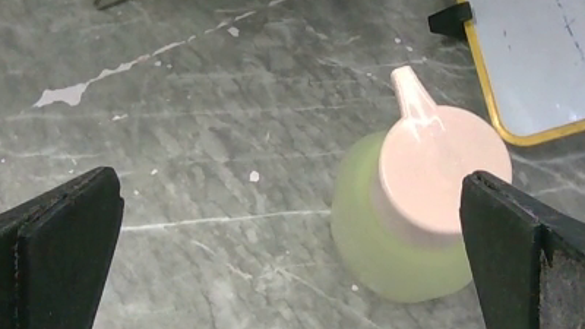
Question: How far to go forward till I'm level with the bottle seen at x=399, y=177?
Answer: 3 cm

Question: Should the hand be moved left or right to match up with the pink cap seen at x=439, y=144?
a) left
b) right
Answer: b) right

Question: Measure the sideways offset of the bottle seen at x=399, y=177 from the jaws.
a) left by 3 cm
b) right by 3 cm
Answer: b) right by 3 cm

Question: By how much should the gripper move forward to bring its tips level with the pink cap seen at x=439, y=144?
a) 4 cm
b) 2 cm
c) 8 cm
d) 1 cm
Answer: a) 4 cm

